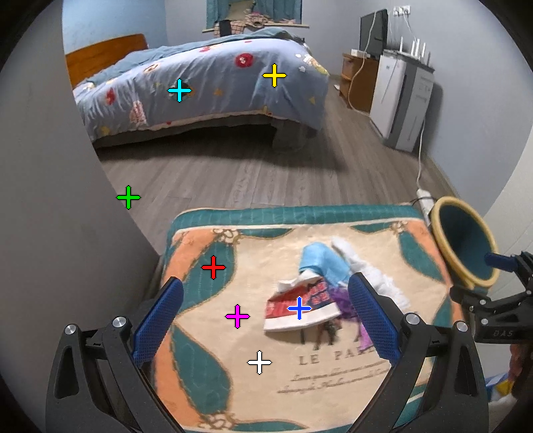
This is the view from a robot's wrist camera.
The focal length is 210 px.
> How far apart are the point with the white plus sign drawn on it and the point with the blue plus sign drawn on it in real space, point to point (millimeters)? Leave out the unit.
90
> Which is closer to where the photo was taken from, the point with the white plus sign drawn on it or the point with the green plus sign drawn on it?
point with the white plus sign drawn on it
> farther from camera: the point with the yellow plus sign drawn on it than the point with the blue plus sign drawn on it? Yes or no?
Yes
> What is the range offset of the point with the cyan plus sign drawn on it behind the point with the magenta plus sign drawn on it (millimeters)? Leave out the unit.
493
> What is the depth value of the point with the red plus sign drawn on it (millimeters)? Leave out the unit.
312
